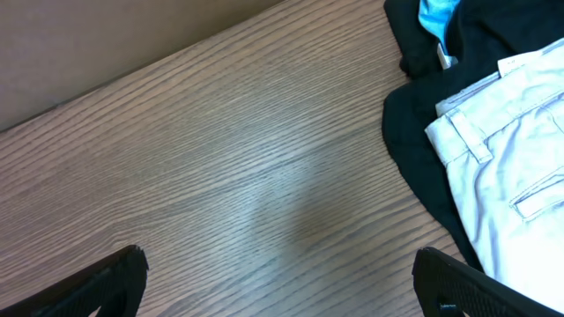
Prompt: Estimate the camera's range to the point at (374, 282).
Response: 28.4 cm

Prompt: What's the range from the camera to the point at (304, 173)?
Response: 30.2 cm

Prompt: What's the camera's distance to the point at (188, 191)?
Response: 30.8 cm

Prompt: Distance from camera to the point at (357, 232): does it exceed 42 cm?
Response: no

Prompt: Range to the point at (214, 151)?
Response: 31.1 cm

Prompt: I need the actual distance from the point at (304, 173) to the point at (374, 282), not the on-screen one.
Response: 12.9 cm

